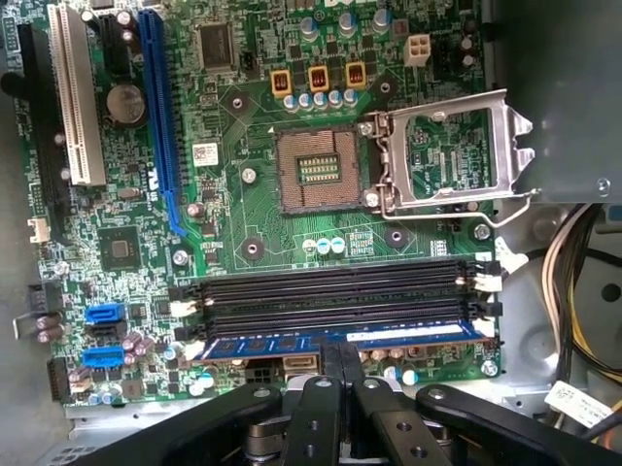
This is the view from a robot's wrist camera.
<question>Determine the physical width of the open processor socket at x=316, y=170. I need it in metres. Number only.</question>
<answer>0.041</answer>
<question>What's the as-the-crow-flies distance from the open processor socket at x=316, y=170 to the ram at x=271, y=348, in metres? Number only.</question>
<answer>0.092</answer>
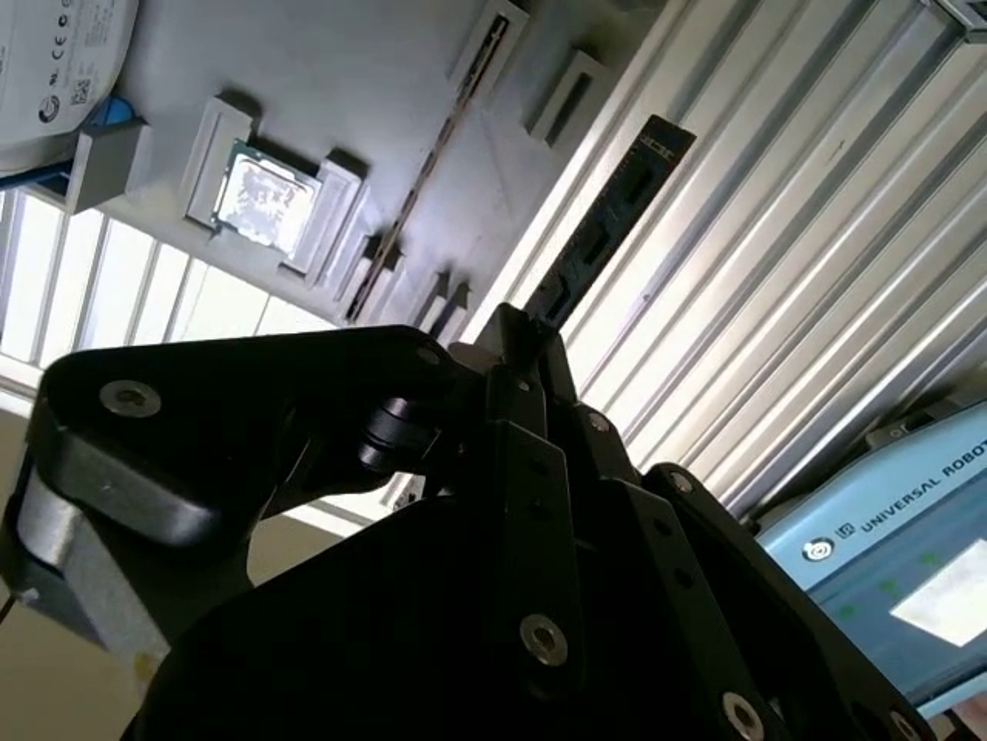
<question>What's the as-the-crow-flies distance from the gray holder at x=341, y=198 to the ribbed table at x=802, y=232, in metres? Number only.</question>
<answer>0.208</answer>
